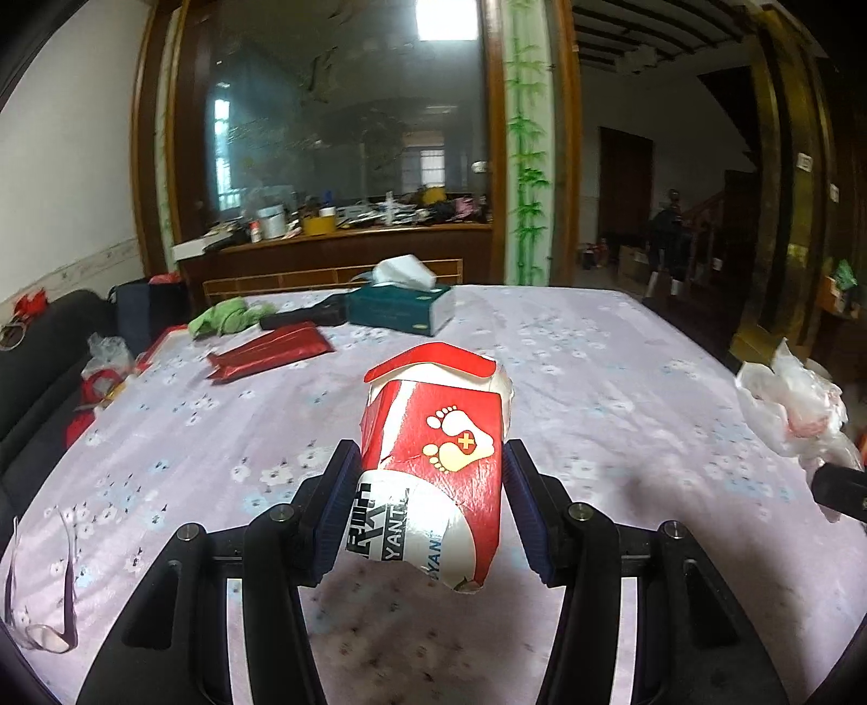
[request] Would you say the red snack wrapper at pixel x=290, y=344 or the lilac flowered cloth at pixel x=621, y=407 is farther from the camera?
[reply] Looks like the red snack wrapper.
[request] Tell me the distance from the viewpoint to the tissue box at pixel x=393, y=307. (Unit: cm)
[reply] Close to 46.7 centimeters.
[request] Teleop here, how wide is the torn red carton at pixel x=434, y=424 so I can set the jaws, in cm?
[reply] 4.6 centimeters wide.
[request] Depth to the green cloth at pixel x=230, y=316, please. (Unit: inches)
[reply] It's about 19.1 inches away.
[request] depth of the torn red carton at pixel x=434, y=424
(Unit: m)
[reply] It's roughly 0.111 meters from the lens.
